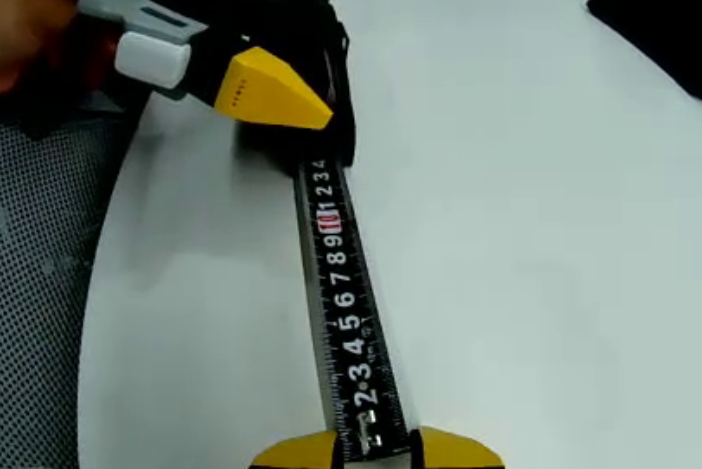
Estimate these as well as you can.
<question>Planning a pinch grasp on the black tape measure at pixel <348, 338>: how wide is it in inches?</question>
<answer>1.0 in</answer>
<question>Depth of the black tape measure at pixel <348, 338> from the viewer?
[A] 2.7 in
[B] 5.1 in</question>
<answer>B</answer>
